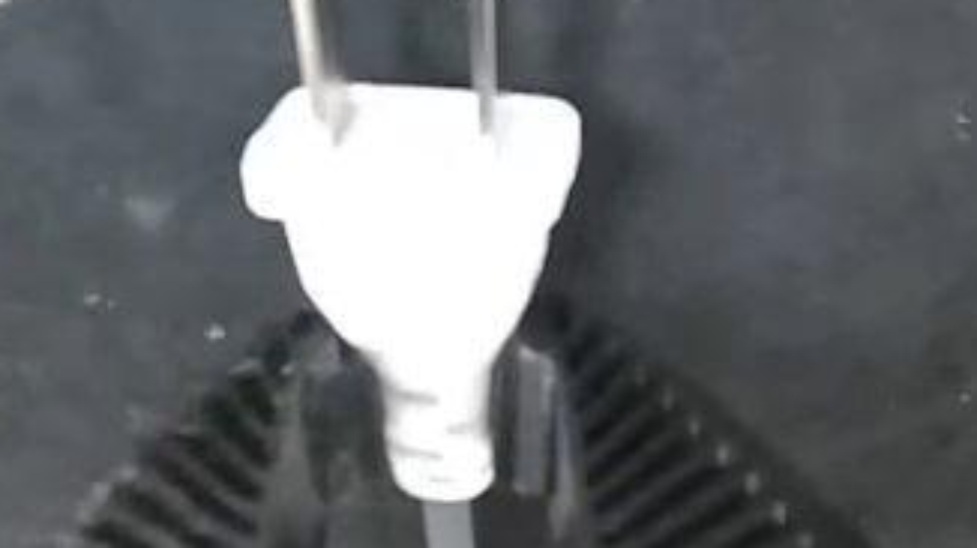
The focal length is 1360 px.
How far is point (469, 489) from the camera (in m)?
0.123
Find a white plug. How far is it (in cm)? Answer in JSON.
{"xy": [415, 199], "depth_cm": 10.6}
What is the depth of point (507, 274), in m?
0.109
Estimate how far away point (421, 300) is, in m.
0.108
